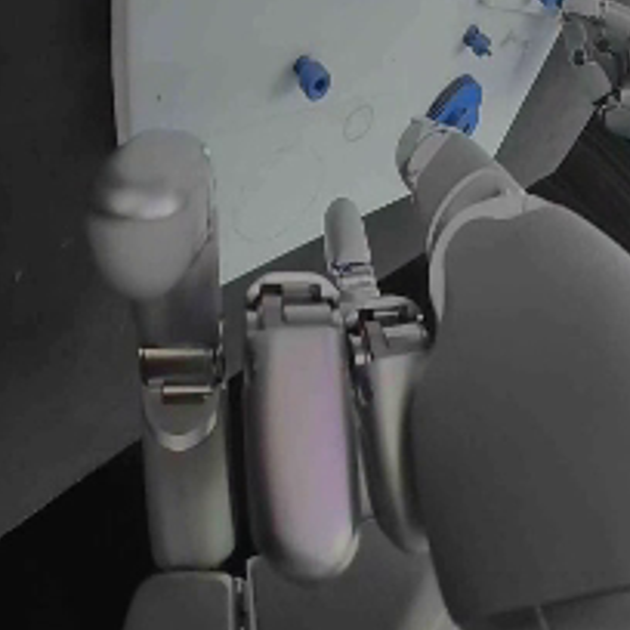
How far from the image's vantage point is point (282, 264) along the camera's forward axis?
29.9 centimetres

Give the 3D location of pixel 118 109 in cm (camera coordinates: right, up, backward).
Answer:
(-8.0, 6.0, -15.2)

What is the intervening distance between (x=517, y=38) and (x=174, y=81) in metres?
0.278

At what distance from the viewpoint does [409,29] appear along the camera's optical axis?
0.196m

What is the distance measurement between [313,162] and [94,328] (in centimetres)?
14.9

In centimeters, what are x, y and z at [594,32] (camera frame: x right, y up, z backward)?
(21.1, 18.2, -24.4)

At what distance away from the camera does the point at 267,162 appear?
0.731 feet

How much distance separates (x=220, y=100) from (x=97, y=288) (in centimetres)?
10.9

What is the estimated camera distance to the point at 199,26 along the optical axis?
5.26 inches

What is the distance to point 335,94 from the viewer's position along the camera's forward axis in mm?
200

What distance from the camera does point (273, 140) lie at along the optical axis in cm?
21.4

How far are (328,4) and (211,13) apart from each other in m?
0.053

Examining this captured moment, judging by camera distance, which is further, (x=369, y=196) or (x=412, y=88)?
(x=369, y=196)

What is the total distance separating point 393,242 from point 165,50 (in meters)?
0.317

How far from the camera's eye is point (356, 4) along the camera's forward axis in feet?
0.541

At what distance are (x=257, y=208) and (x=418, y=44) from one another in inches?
4.87

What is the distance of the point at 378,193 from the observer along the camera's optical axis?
12.65 inches

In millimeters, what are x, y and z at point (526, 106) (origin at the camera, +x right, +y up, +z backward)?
(237, 196, -412)

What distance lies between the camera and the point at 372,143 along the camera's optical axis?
27.1 cm
